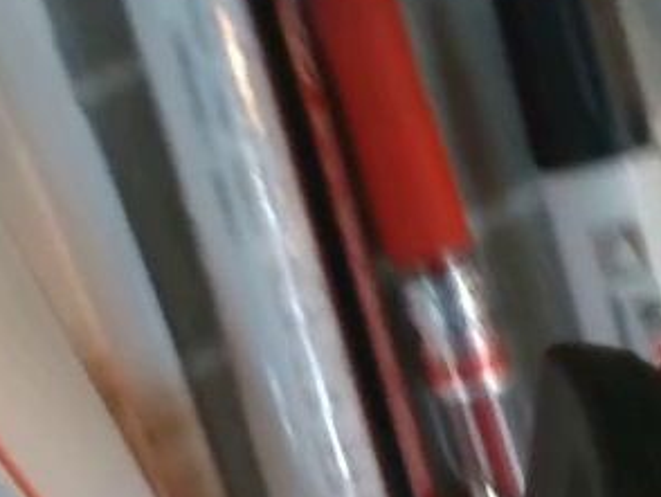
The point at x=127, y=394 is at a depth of 174 millimeters.
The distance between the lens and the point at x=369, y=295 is 180 millimeters.
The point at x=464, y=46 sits 183 millimeters from the camera.
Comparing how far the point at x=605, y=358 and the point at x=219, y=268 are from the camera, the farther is the point at x=219, y=268.
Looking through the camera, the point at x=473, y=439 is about 183 millimeters away.
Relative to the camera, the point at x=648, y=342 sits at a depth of 181 millimeters.
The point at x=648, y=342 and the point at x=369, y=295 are 35 millimeters apart.
